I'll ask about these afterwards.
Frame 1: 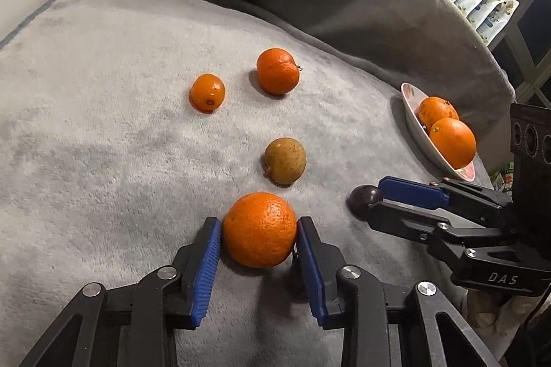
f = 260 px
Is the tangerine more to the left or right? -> Right
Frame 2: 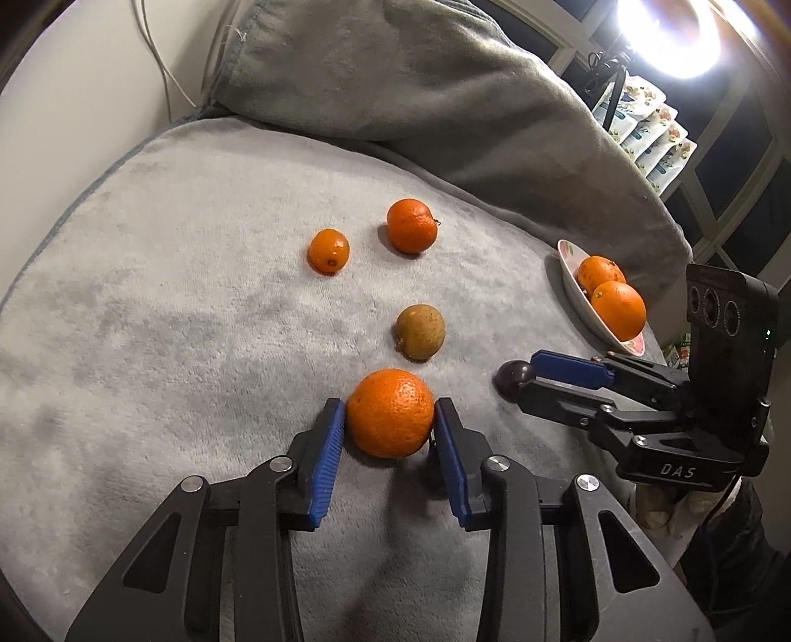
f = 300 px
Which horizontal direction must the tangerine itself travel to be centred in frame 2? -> Left
